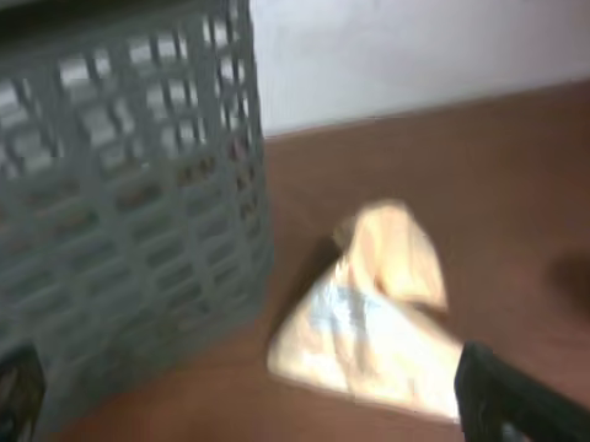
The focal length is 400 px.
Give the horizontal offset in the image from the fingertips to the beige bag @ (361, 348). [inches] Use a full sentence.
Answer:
Centering the tool tip on the beige bag @ (361, 348) calls for a sideways translation of 2.8 inches to the right.
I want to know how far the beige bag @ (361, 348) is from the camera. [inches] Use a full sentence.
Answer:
Along the camera's viewing axis, the beige bag @ (361, 348) is 10.4 inches out.
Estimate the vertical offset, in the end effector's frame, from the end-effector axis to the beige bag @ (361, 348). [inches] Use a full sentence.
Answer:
The up/down move of the end effector in its own frame that lines it up with the beige bag @ (361, 348) is 4.6 inches down.
